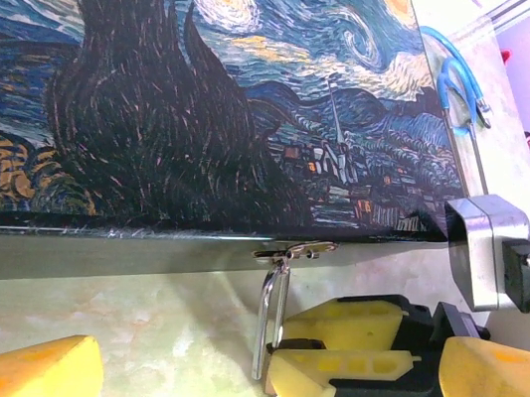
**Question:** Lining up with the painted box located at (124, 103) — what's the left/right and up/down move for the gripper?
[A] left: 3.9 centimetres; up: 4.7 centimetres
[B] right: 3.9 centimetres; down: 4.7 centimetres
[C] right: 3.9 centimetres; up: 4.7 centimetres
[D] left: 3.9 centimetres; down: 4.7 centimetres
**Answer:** A

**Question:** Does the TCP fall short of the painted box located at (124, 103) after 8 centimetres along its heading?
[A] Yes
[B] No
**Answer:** B

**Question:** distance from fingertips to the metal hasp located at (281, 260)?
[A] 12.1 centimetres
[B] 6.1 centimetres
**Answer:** B

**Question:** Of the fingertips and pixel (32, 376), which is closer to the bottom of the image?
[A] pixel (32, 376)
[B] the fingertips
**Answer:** A

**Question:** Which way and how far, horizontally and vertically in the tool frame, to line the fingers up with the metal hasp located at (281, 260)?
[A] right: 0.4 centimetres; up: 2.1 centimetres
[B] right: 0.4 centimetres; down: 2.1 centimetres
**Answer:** B

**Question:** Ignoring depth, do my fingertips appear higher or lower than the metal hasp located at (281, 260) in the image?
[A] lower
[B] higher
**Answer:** A

